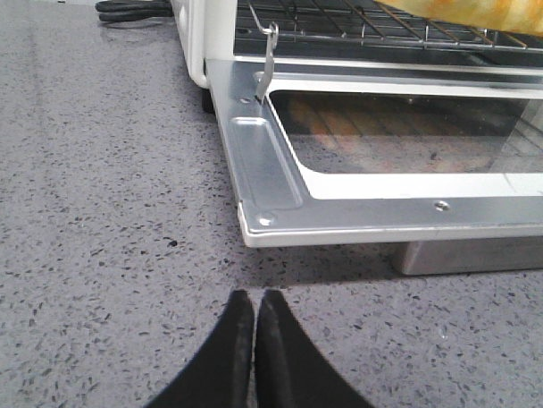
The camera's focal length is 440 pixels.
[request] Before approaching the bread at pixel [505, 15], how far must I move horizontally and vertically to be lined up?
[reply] Right by 0.155 m, up by 0.080 m.
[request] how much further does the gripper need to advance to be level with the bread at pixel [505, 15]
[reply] 0.194 m.
